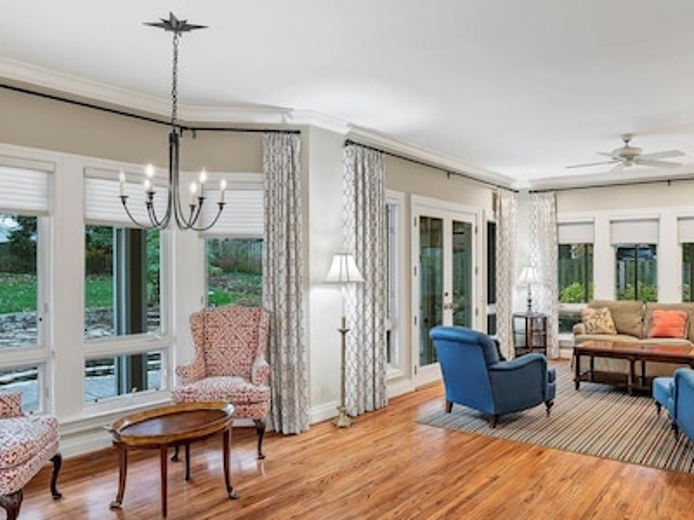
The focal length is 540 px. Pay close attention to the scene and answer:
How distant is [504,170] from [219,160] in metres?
4.52

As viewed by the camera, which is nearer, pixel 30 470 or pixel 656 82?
pixel 30 470

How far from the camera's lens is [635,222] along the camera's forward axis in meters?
8.02

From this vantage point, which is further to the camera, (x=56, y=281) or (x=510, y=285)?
(x=510, y=285)

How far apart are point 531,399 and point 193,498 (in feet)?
10.4

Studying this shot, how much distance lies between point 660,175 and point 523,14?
571 cm

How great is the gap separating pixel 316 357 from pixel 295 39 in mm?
2868

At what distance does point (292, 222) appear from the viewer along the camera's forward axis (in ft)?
16.3

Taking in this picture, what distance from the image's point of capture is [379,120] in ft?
17.3

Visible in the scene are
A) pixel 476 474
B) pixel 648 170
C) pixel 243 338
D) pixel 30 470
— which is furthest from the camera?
pixel 648 170

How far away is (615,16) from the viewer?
10.2 ft

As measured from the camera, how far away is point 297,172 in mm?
5005

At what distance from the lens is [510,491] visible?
11.4 ft

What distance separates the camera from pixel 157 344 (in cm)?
486

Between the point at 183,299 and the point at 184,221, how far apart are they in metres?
0.70

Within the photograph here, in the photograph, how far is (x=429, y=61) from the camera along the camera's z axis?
382 cm

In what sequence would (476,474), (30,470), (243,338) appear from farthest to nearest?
(243,338), (476,474), (30,470)

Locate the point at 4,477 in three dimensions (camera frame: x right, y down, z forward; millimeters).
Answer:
(-1784, 1140, 2883)

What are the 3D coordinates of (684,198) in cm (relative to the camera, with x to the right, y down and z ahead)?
(484, -88, 761)

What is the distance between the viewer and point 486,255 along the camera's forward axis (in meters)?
7.98

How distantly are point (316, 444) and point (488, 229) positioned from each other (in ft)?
15.6

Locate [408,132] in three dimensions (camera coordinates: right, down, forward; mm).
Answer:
(661, -1344, 5778)

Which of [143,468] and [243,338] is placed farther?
[243,338]
